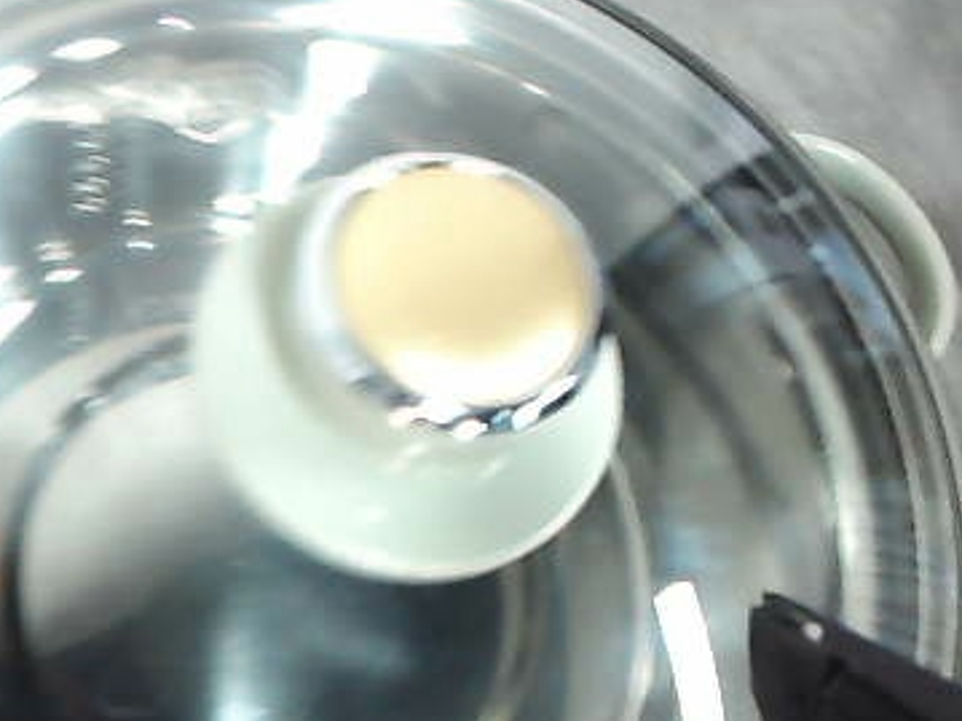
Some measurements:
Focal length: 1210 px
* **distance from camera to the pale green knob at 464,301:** 7 inches
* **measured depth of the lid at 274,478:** 7 inches
